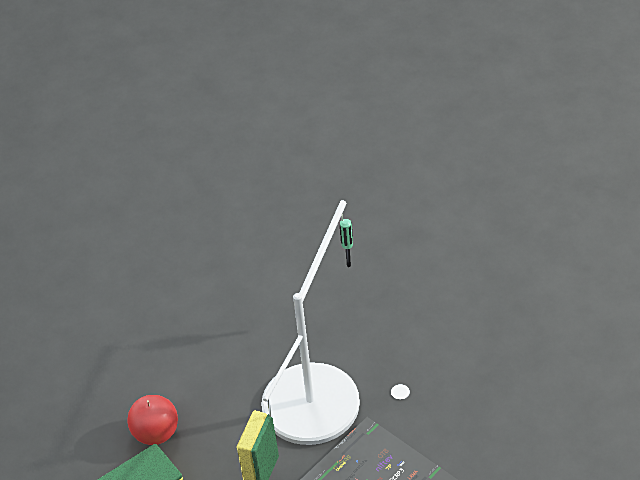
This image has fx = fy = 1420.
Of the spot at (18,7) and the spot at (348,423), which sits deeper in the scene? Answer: the spot at (18,7)
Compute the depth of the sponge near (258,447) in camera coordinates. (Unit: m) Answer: around 1.69 meters
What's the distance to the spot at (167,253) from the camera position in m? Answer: around 2.09 meters
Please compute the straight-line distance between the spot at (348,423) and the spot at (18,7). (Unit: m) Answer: around 1.11 meters
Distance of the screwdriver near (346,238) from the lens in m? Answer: around 1.85 meters
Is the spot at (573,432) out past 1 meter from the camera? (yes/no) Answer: yes
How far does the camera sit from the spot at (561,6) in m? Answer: around 2.43 meters
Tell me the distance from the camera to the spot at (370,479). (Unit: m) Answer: around 1.78 meters
